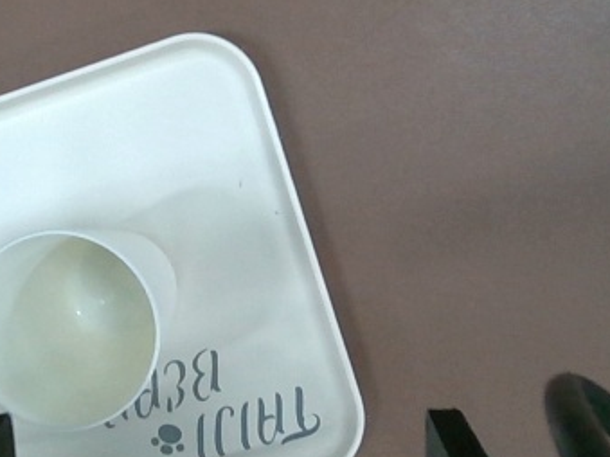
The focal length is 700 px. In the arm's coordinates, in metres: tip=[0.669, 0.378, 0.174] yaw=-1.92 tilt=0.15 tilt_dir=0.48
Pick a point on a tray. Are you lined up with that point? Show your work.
Tray: pixel (155, 143)
Where the gripper would land: (279, 286)
Error right in the image ≈ -0.059 m
Error up in the image ≈ 0.070 m
Image right, in the arm's axes = (cos(yaw), sin(yaw)) = (cos(-1.92), sin(-1.92)) = (-0.342, -0.940)
Image up, in the arm's axes = (-sin(yaw), cos(yaw)) = (0.940, -0.342)
Move = error right × image right + error up × image up = -0.059 × (-0.342, -0.940) + 0.070 × (0.940, -0.342) = (0.086, 0.032) m
Target = tip + move = (0.669, 0.378) + (0.086, 0.032) = (0.755, 0.410) m
Length of the move = √(0.086² + 0.032²) = 0.092 m
Lined up (within 0.02 m)? 0.092 ≥ 0.02, so no
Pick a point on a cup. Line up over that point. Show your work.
Cup: pixel (67, 308)
Where the gripper would land: (279, 286)
Error right in the image ≈ -0.105 m
Error up in the image ≈ -0.010 m
Image right, in the arm's axes = (cos(yaw), sin(yaw)) = (cos(-1.92), sin(-1.92)) = (-0.342, -0.940)
Image up, in the arm's axes = (-sin(yaw), cos(yaw)) = (0.940, -0.342)
Move = error right × image right + error up × image up = -0.105 × (-0.342, -0.940) + (-0.010) × (0.940, -0.342) = (0.027, 0.102) m
Target = tip + move = (0.669, 0.378) + (0.027, 0.102) = (0.696, 0.480) m
Length of the move = √(0.027² + 0.102²) = 0.106 m
Lined up before moving (within 0.02 m)? 0.106 ≥ 0.02, so no
